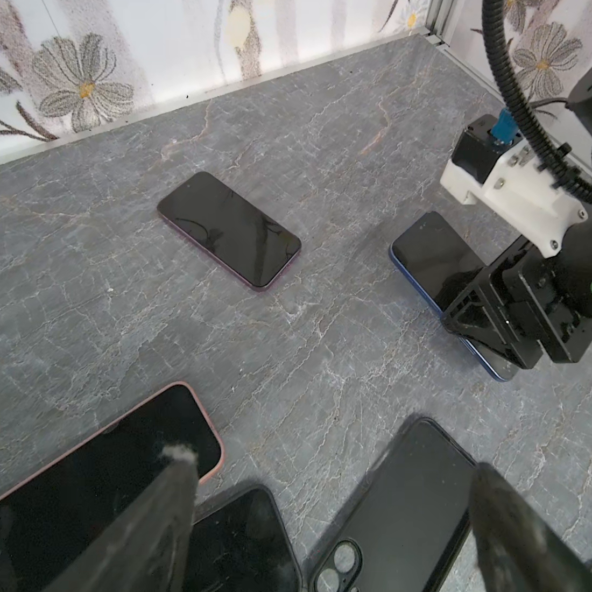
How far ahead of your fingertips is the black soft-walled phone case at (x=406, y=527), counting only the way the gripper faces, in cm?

roughly 10.1 centimeters

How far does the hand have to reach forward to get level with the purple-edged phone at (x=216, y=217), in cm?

roughly 29.9 centimeters

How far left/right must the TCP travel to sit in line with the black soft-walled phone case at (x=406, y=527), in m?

0.060 meters right

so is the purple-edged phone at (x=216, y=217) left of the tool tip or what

yes

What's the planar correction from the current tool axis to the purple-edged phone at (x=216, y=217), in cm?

11.4 centimeters left; 3.4 centimeters down

